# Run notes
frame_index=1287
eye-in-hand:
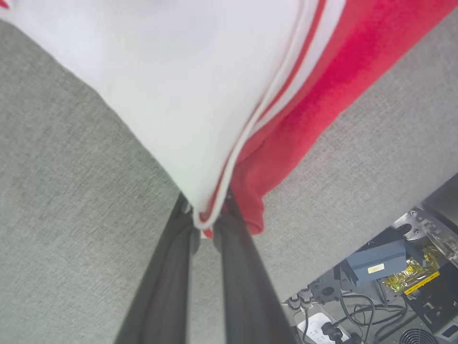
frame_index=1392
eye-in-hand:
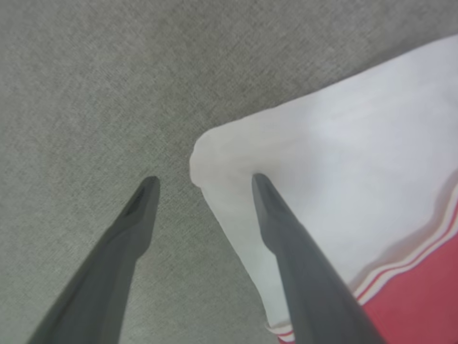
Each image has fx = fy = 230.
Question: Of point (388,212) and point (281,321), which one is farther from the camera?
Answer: point (281,321)

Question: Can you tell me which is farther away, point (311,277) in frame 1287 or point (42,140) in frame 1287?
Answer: point (311,277) in frame 1287

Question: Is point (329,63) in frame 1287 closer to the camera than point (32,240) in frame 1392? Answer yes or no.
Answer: yes

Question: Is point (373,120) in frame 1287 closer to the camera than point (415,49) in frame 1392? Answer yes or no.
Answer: no

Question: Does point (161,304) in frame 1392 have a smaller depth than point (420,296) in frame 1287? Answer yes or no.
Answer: yes

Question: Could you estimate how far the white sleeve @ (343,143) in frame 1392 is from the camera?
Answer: 0.117 m

